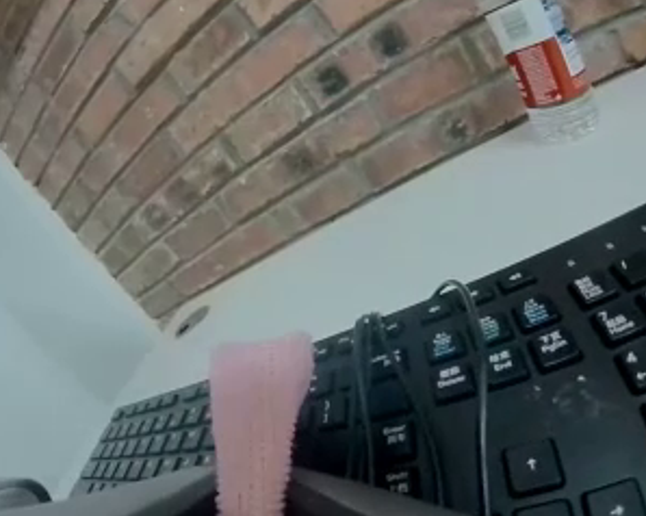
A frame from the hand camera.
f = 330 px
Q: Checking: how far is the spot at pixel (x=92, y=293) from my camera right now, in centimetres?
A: Around 51.5 cm
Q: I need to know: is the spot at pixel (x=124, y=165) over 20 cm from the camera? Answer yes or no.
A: Yes
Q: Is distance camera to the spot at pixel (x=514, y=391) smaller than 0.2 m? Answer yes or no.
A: Yes
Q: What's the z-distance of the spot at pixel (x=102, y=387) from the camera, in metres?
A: Around 0.463 m
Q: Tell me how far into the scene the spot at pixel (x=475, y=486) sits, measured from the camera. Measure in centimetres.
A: Around 8.4 cm
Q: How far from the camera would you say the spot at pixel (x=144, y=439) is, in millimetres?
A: Around 194 mm
